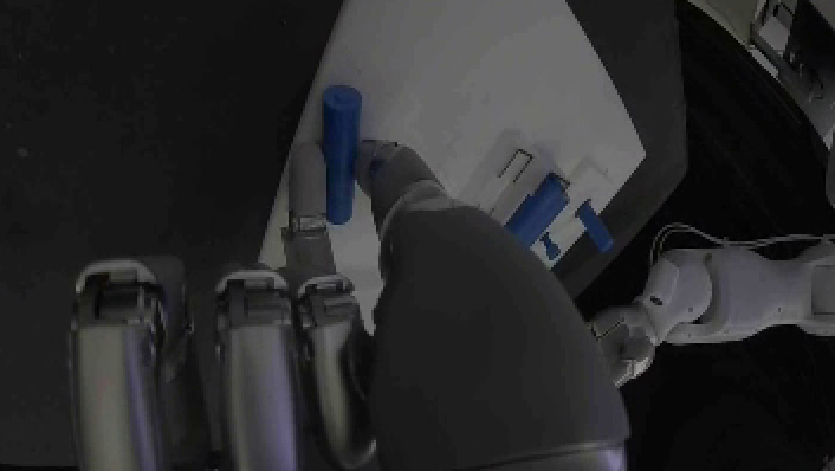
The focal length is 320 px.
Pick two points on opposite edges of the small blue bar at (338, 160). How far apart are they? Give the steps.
Real size ≈ 5.5 cm
Edge pixels: (334, 223), (343, 86)
Size in the image = √((343 - 334)² + (223 - 86)²) = 137 px
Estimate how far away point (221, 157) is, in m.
0.119
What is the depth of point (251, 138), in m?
0.120
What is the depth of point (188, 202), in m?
0.125
